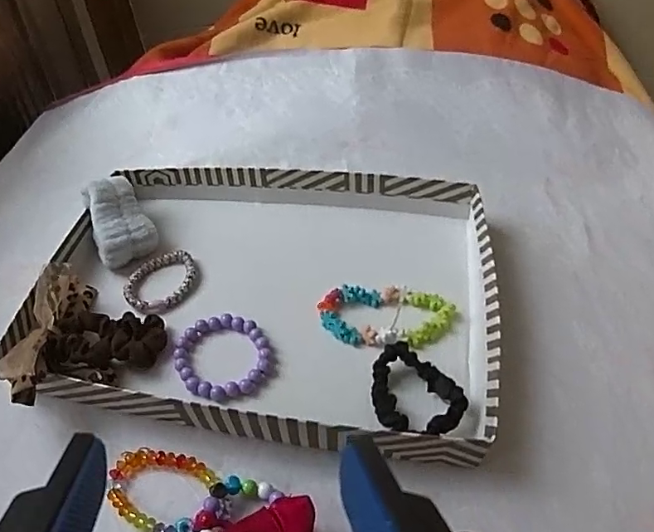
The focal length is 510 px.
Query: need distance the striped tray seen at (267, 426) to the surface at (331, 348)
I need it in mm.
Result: 81
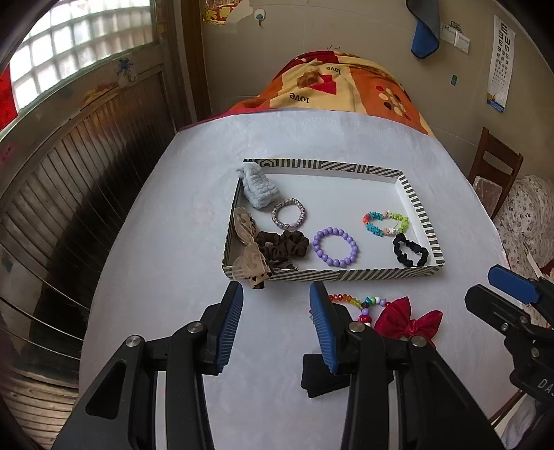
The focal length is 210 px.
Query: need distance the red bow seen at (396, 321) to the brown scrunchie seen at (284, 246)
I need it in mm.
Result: 179
